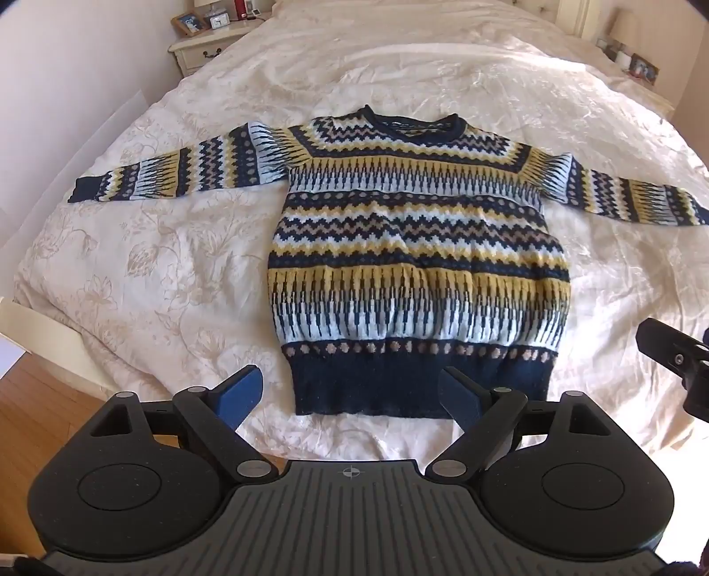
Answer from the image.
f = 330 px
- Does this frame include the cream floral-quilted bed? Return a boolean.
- True
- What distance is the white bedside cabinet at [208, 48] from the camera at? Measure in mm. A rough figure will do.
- 1309 mm.
